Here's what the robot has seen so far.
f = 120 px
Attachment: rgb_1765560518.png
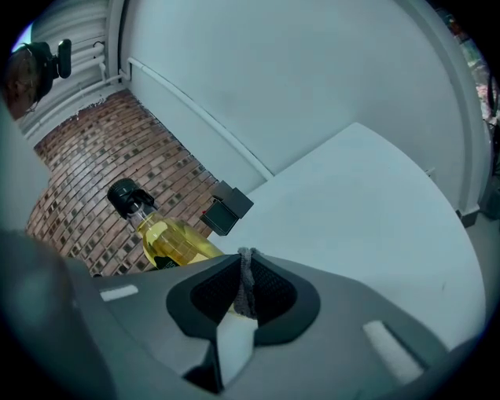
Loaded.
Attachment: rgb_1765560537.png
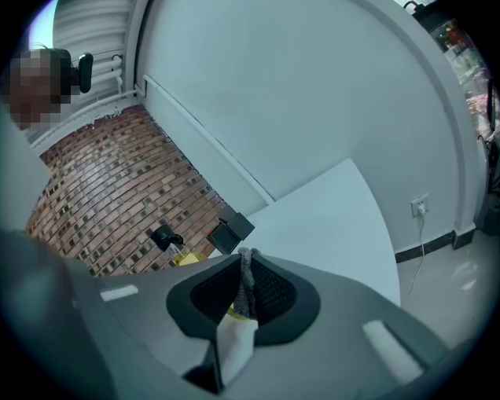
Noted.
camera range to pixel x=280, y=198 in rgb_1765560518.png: 308mm.
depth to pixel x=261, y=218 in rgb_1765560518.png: 309mm.
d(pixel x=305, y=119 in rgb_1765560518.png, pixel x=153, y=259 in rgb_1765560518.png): 510mm.
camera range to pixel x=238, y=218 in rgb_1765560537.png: 506mm.
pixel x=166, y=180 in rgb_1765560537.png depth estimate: 759mm.
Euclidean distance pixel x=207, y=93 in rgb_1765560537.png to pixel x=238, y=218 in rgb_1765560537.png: 638mm.
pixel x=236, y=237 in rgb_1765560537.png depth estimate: 503mm.
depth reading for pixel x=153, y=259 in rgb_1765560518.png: 90mm.
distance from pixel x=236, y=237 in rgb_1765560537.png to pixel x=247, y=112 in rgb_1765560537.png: 538mm.
